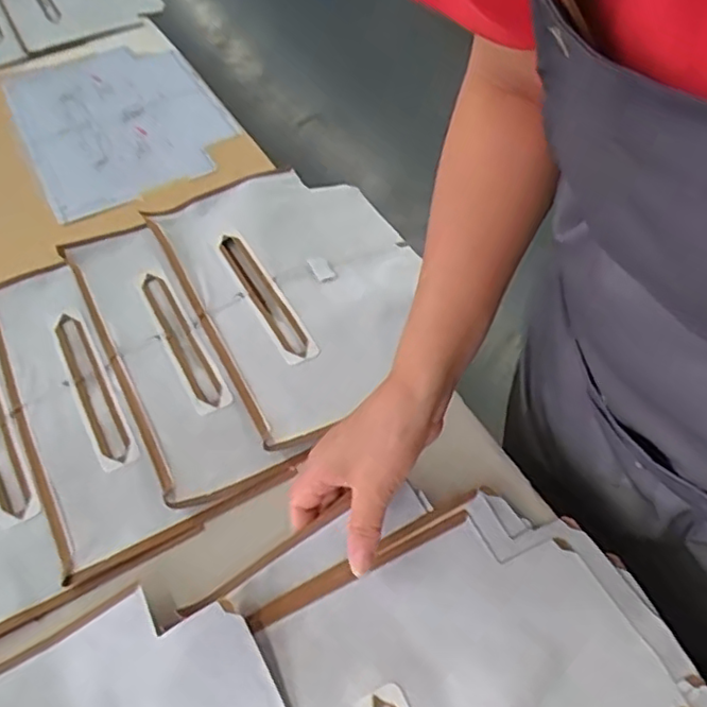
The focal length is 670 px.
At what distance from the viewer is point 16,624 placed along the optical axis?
0.47 meters

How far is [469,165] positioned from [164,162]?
51.9 centimetres

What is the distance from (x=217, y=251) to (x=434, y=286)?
0.33 m

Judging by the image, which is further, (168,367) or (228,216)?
(228,216)

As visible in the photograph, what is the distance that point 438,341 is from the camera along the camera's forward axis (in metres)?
0.43

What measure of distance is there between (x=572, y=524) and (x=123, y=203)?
0.58 metres

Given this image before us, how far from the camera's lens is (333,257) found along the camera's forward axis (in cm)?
67.4

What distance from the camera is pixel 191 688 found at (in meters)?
0.42

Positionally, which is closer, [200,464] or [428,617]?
[428,617]

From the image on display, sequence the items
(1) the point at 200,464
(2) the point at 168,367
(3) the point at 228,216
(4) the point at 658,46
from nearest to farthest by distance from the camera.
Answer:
(4) the point at 658,46 < (1) the point at 200,464 < (2) the point at 168,367 < (3) the point at 228,216

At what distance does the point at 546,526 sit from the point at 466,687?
0.13m

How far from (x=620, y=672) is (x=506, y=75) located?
1.264 feet

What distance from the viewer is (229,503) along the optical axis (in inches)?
20.64

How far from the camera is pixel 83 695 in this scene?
0.43m

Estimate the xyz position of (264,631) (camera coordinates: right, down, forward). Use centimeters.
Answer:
(-5.9, 18.5, 44.8)

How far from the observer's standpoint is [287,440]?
54.2 centimetres

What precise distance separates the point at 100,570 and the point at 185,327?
23.4cm

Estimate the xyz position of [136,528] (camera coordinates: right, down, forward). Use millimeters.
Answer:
(-166, 133, 514)

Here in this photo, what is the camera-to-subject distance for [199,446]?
21.39 inches

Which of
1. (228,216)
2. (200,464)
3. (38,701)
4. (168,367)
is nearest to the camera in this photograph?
(38,701)

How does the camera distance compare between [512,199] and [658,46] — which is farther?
[512,199]

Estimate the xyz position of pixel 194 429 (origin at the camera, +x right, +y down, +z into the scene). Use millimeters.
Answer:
(-130, 62, 553)

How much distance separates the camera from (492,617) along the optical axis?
0.45 meters
